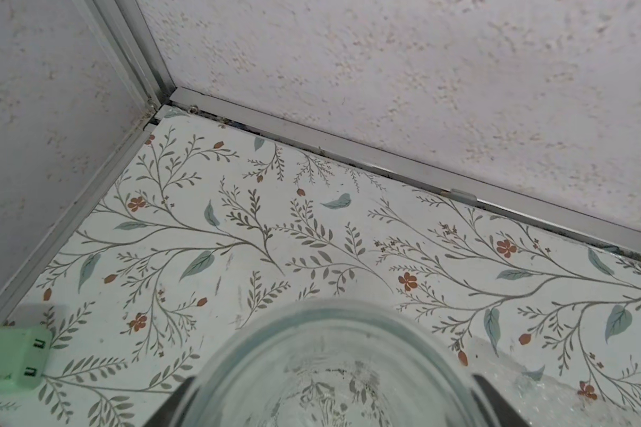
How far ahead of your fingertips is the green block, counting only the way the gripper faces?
Around 11.1 centimeters
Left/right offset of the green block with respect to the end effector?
23.3 centimeters left
